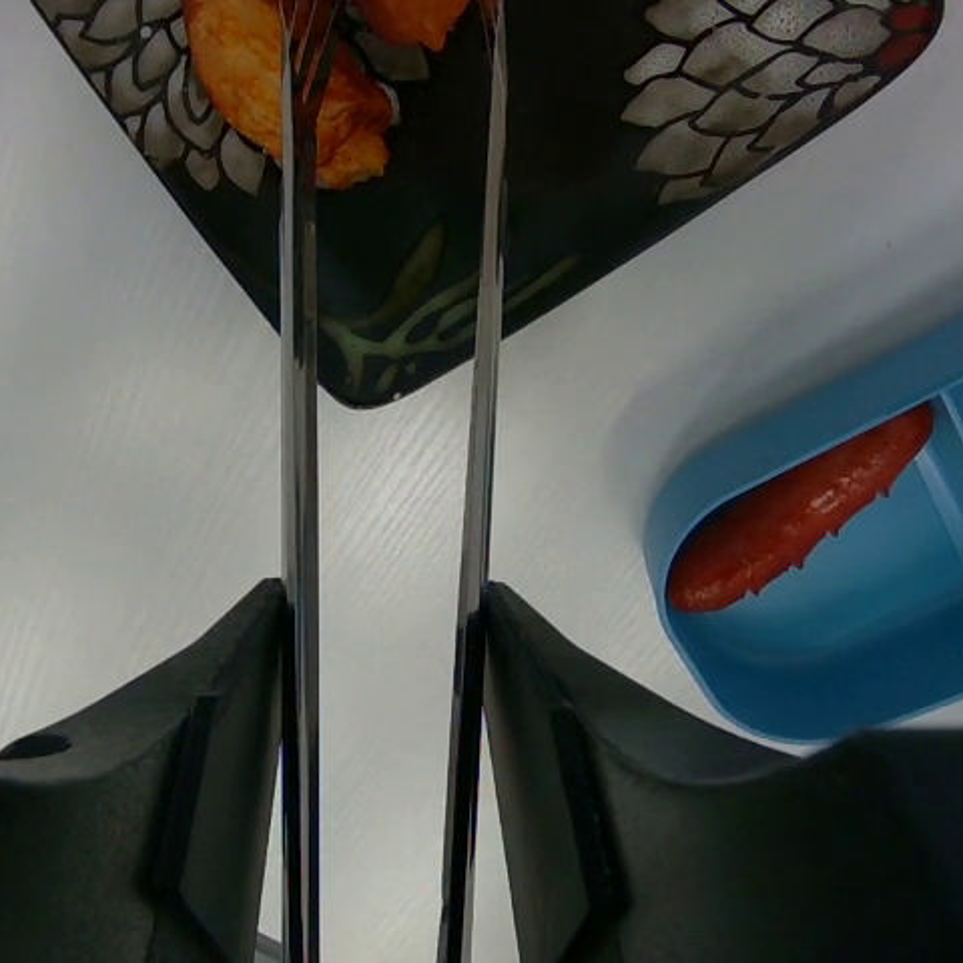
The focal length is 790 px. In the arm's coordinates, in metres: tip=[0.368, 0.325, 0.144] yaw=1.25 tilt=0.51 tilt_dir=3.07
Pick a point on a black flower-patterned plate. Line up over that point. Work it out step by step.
Black flower-patterned plate: at (649, 105)
Going straight down, the gripper lands at: (438, 406)
Gap right in the picture ~ 0.059 m
Gap up in the picture ~ 0.092 m
Picture right, in the arm's axes = (cos(yaw), sin(yaw)) = (cos(1.25), sin(1.25)) = (0.315, 0.949)
Picture up, in the arm's axes = (-sin(yaw), cos(yaw)) = (-0.949, 0.315)
Move = gap right * picture right + gap up * picture up = 0.059 * (0.315, 0.949) + 0.092 * (-0.949, 0.315) = (-0.069, 0.085) m
New position = tip + move = (0.368, 0.325) + (-0.069, 0.085) = (0.299, 0.410) m
Distance to move = sqrt((-0.069)**2 + 0.085**2) = 0.109 m
Lined up to begin with (within 0.02 m)? 0.109 >= 0.02, so no
